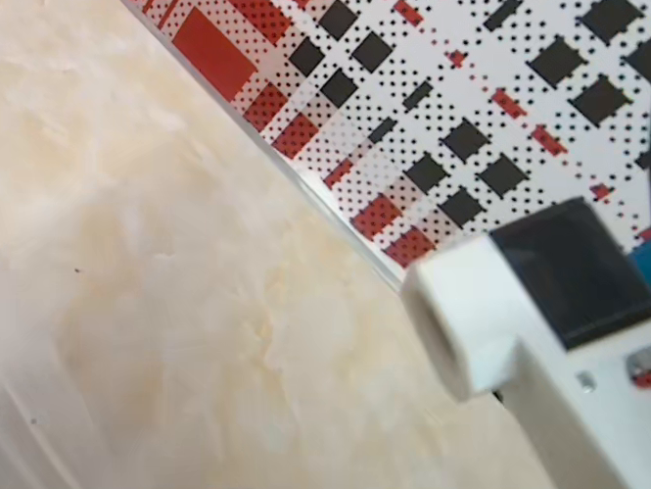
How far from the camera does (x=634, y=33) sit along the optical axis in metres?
0.414

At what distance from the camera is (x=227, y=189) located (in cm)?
37.8

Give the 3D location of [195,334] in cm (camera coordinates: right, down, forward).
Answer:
(-6.1, 3.9, 30.7)

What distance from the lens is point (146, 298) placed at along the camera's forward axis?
299 mm

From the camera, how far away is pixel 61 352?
0.838ft

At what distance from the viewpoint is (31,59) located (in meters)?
0.327

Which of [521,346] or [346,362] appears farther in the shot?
[346,362]

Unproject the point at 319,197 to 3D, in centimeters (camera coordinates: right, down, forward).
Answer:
(-0.8, -3.1, 46.9)

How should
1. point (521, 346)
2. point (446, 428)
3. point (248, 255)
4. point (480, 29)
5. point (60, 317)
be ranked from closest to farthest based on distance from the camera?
1. point (521, 346)
2. point (60, 317)
3. point (248, 255)
4. point (446, 428)
5. point (480, 29)

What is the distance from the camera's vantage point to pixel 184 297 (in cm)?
31.3

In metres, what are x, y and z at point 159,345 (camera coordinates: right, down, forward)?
(-0.074, 0.042, 0.290)

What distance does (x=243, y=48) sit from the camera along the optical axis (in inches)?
19.10

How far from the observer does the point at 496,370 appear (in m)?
0.179

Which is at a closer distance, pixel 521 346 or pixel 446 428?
pixel 521 346

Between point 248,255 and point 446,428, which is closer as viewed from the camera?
point 248,255

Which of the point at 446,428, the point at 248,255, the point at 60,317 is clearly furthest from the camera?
the point at 446,428

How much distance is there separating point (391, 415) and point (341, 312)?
0.175 ft

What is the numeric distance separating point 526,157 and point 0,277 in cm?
33.1

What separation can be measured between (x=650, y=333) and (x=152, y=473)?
0.564 feet

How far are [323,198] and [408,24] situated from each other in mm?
135

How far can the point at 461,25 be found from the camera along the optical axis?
0.435 meters

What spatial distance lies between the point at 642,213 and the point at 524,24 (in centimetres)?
12.4

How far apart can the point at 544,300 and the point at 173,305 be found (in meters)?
0.176
